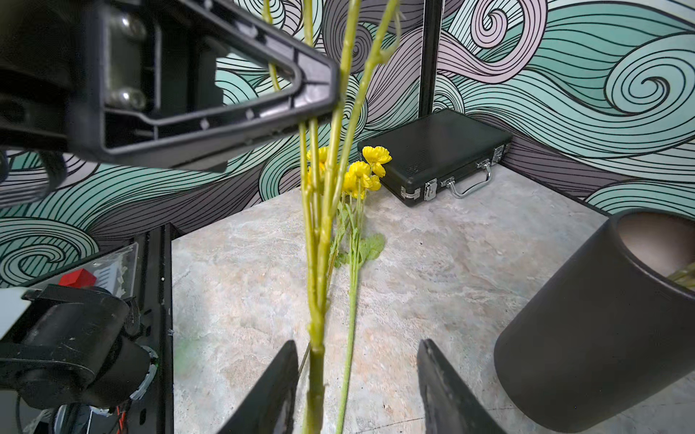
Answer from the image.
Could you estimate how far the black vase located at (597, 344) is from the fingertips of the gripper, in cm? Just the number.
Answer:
19.3
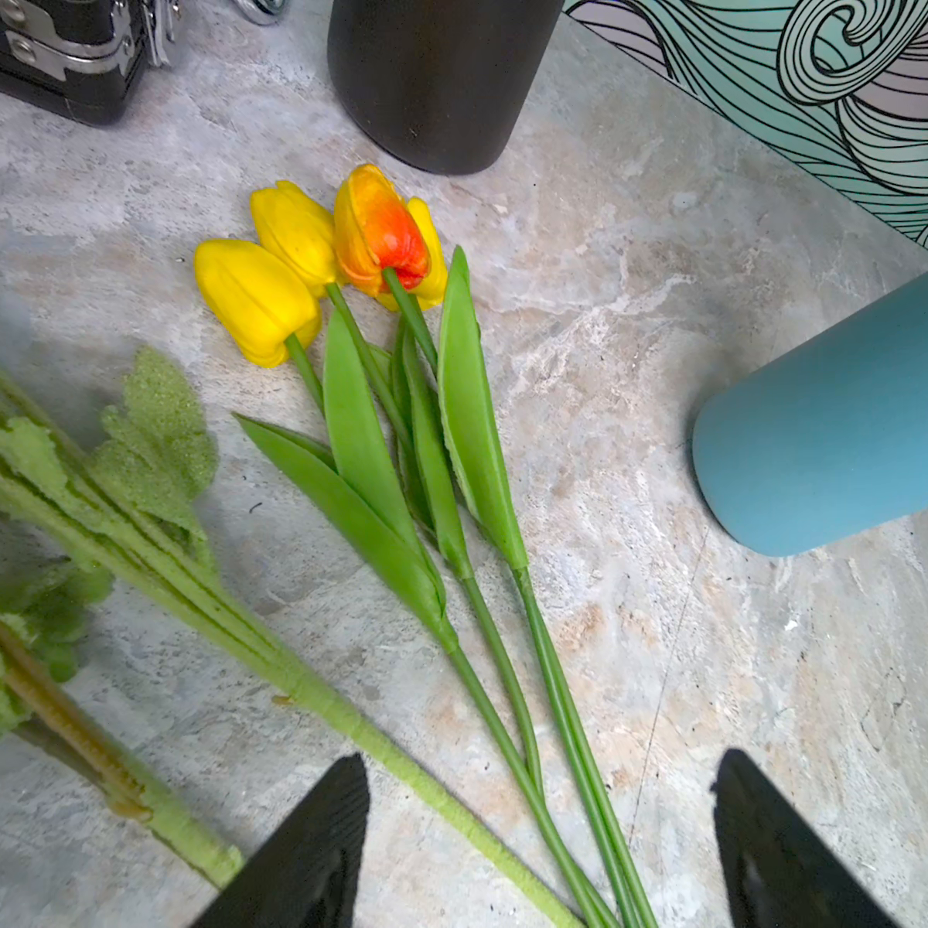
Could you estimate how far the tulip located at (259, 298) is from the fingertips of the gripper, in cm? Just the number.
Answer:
17.7
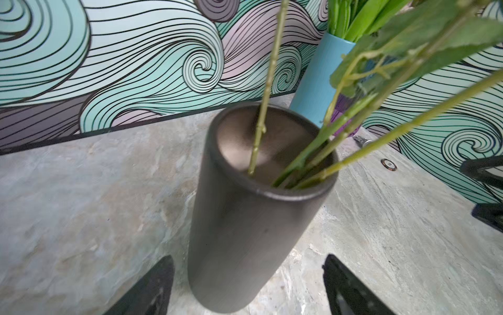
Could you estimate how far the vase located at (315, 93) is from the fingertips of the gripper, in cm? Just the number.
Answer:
38.2
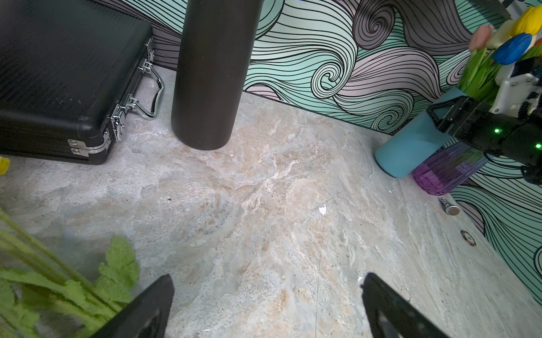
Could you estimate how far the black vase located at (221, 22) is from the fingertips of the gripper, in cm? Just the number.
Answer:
23.3
